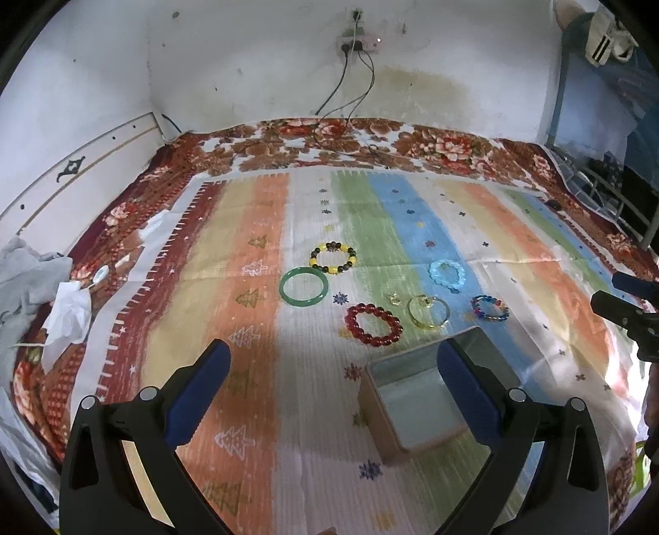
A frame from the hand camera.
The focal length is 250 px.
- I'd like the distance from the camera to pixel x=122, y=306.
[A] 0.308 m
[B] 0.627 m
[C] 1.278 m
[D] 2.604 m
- A
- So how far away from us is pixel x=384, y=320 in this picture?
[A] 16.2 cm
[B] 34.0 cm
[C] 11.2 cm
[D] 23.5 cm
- B
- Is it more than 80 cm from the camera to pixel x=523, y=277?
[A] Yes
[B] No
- B
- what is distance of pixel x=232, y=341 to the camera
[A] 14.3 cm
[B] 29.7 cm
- B
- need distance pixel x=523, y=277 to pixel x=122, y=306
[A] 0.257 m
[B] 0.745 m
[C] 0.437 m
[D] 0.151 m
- B
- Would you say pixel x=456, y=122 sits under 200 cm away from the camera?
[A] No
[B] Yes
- B
